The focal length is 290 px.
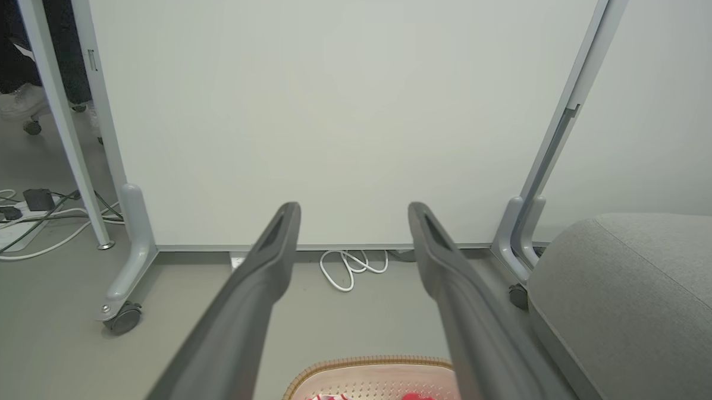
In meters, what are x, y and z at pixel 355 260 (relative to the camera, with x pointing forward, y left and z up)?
(0.840, 0.002, -0.171)

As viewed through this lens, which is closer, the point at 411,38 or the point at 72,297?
the point at 411,38

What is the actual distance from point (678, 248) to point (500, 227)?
0.422 m

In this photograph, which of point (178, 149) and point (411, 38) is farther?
point (178, 149)

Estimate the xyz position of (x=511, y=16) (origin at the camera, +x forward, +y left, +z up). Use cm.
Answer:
(55.3, -31.1, 36.9)

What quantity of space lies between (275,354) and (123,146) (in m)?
0.522

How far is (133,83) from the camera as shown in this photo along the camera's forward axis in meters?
0.532

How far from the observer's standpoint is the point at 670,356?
358mm

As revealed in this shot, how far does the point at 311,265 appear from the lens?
0.827 meters

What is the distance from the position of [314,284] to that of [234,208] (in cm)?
27.8

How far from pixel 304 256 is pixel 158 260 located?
38.4cm

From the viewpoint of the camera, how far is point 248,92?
566 millimetres

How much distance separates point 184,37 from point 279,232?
58.2 cm

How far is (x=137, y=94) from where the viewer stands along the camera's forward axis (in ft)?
1.777

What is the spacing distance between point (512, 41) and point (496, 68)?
0.191 ft

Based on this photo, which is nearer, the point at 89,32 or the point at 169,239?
the point at 89,32

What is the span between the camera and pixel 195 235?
71.6 cm

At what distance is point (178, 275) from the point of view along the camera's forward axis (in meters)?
0.746

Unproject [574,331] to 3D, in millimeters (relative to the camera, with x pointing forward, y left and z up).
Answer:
(512, -396, -241)

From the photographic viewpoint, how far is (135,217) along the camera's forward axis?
65.9cm

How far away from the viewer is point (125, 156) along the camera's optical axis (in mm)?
598
